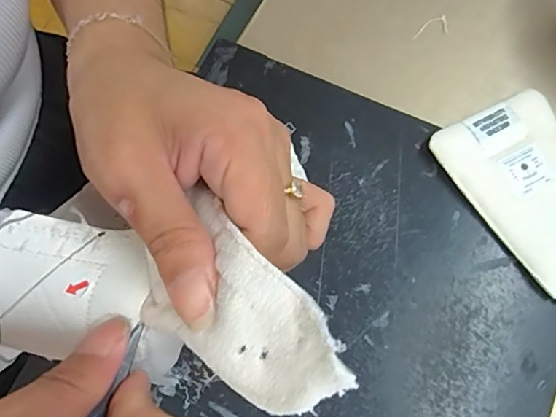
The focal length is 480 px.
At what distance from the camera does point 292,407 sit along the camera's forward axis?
0.422ft

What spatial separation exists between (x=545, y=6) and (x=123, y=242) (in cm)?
39.5

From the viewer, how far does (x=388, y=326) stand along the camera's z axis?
0.30m

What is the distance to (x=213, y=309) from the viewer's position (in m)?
0.15

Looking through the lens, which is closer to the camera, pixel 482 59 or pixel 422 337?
pixel 422 337

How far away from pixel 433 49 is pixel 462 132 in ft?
0.32

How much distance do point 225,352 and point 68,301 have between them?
69 mm

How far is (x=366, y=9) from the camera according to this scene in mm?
391

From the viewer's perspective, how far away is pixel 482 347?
0.29 metres

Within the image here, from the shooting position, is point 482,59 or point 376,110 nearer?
point 376,110

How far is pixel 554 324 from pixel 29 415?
0.948 feet

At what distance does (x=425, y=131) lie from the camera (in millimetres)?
330

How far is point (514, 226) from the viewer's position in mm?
299

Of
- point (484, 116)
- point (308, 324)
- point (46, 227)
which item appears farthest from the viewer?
point (484, 116)

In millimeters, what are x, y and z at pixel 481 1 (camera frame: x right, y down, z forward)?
(172, -175, 392)

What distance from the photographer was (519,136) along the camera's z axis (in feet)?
1.04

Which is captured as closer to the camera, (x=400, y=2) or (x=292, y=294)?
(x=292, y=294)

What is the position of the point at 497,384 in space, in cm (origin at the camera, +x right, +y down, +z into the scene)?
(13.4, 10.8, 28.2)

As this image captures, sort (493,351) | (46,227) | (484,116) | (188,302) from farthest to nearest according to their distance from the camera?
(484,116)
(493,351)
(46,227)
(188,302)

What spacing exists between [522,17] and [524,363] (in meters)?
0.28

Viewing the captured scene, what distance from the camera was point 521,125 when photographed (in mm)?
317

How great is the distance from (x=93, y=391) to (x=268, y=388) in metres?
0.06

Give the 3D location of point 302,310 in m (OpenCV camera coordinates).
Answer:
(0.007, 0.027, 0.128)
